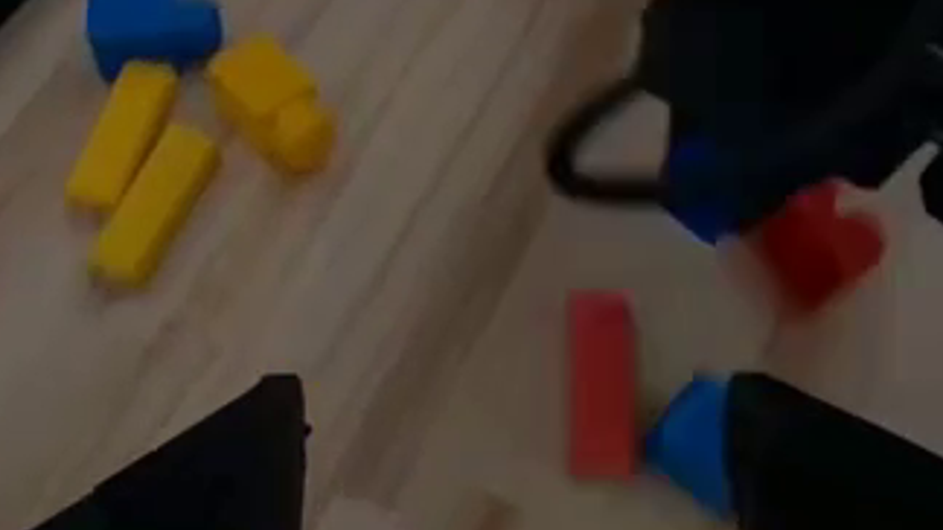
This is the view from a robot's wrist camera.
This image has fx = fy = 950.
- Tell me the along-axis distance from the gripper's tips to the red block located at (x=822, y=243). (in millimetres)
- Looks like 276 mm.
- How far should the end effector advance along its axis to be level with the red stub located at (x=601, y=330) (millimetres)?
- 254 mm in the pointing direction.
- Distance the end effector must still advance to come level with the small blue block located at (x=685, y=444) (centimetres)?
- Looks like 21 cm.
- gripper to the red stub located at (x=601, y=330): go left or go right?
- Going by the photo, right.
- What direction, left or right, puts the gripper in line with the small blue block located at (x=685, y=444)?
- Going by the photo, right.
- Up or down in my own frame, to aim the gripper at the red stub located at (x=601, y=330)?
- Go down.
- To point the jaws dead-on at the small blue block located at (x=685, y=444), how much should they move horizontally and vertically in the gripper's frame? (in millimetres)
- You'd move 78 mm right and 125 mm down.
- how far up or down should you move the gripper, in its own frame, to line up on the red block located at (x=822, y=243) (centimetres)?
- It's 7 cm down in the gripper's frame.
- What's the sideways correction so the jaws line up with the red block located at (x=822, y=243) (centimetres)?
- That's 15 cm right.
